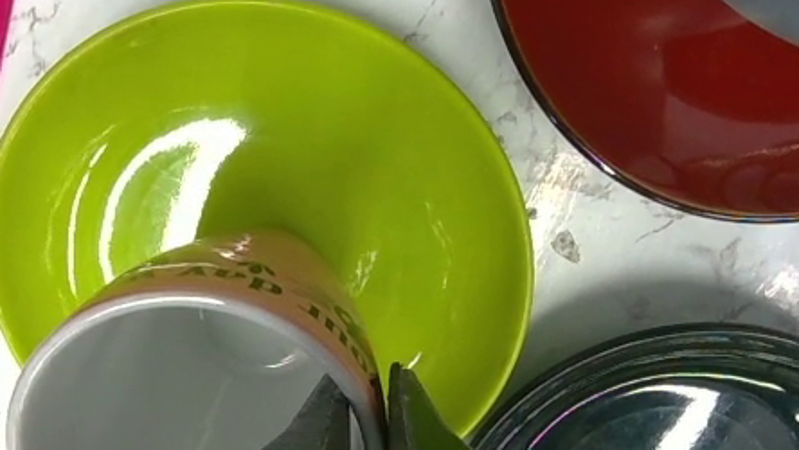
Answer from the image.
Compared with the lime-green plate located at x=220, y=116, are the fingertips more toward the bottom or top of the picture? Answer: bottom
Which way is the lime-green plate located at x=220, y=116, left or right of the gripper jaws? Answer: left
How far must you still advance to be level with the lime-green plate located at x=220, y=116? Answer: ~0.076 meters
